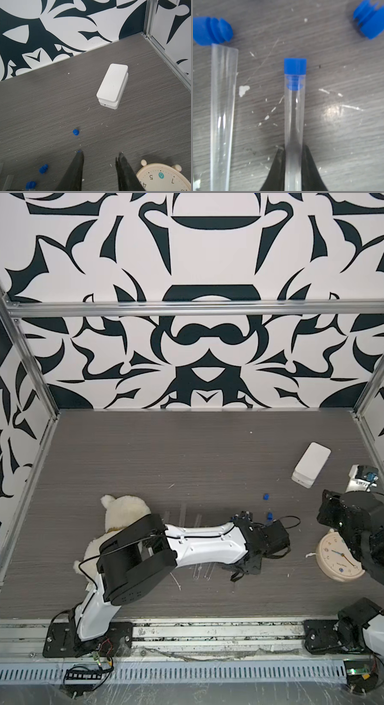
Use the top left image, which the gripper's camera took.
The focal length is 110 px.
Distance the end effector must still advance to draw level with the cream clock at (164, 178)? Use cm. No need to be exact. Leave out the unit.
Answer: 7
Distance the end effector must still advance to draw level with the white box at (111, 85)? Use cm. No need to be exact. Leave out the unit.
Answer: 26
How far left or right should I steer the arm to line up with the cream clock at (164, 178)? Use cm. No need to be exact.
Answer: 13 to the right
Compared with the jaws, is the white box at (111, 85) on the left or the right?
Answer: right
